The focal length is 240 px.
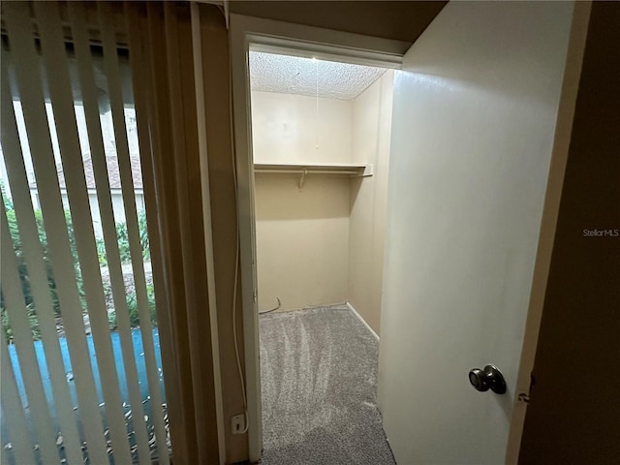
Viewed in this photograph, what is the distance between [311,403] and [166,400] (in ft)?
2.95

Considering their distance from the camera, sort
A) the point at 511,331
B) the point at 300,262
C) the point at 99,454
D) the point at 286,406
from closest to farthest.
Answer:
the point at 511,331
the point at 99,454
the point at 286,406
the point at 300,262

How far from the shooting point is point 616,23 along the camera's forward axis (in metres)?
0.59

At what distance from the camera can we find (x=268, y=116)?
7.89ft

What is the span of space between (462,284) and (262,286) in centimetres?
220

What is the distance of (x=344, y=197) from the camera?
2.72 metres

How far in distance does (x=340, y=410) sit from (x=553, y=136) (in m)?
1.71

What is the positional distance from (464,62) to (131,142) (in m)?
1.16

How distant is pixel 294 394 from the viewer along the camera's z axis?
165cm

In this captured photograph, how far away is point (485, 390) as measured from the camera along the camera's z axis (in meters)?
0.63

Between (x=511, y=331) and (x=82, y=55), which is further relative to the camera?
(x=82, y=55)

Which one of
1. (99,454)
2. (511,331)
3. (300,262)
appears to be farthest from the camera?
(300,262)

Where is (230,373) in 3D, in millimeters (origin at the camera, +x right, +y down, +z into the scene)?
(-381, 672, 1154)

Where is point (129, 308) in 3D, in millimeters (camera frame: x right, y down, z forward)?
(-727, 306, 975)

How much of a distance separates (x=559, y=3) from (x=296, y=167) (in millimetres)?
1912

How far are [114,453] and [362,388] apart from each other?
1.38 m

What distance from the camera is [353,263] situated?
275 cm

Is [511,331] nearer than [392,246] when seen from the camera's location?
Yes

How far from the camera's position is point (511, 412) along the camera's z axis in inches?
22.9

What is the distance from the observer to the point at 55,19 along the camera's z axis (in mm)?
795

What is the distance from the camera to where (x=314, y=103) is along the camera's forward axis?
2463 mm

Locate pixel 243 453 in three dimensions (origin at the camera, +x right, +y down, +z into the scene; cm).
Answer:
(-34, 114, 124)

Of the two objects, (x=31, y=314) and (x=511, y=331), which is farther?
(x=31, y=314)
